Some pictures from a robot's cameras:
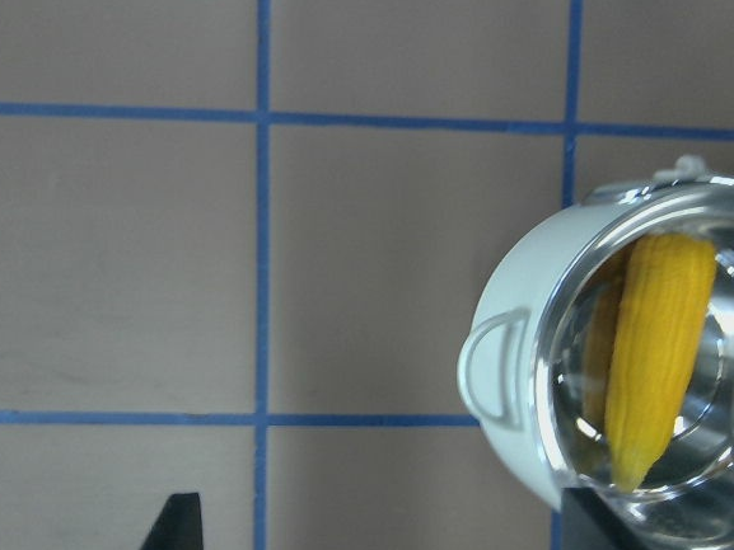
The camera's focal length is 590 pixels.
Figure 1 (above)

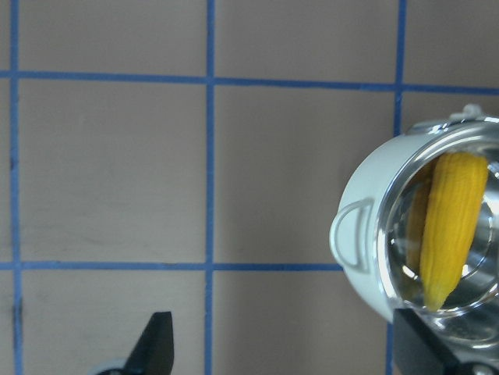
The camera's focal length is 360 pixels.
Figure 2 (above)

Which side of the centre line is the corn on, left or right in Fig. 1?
Right.
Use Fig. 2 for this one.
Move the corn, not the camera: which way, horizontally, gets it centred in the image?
Left.
